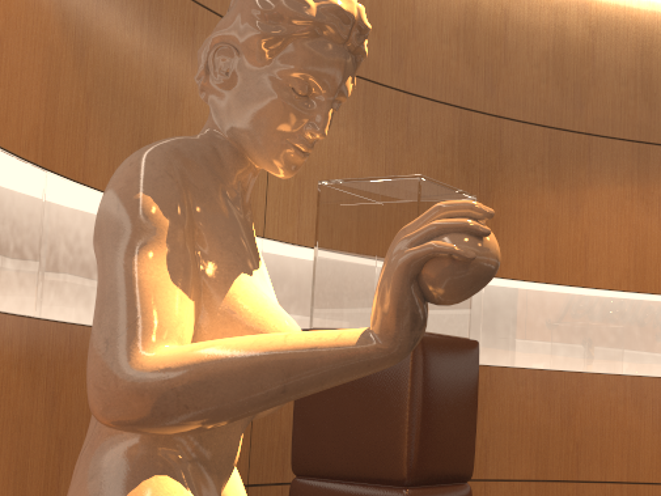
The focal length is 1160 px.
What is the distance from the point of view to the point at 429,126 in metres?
5.11

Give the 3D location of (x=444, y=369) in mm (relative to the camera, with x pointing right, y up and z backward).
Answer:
(368, -393, -3723)

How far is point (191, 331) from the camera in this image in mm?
1273

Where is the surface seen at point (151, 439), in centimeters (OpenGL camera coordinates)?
(-20, -21, -128)

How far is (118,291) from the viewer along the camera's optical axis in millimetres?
1242

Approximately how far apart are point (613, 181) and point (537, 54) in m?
0.72

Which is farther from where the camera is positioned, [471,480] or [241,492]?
[471,480]

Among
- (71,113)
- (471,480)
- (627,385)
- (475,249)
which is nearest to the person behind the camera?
(475,249)

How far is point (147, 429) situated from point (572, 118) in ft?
15.2

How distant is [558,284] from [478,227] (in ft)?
14.4

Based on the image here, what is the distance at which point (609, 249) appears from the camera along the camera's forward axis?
18.2 ft

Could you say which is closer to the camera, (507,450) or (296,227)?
(296,227)

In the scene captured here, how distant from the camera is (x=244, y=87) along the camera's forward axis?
4.78ft

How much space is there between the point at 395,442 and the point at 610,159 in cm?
256

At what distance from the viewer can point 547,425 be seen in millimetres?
5346

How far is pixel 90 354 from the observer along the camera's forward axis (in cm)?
124

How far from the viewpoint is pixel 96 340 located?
1236 mm

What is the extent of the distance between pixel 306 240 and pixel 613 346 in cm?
181

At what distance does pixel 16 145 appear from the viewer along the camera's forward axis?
302 cm

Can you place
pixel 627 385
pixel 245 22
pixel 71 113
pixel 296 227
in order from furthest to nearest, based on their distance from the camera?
pixel 627 385, pixel 296 227, pixel 71 113, pixel 245 22

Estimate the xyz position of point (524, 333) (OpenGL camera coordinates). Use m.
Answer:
(0.90, -0.39, -5.34)

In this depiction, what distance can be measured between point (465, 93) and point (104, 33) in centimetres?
216
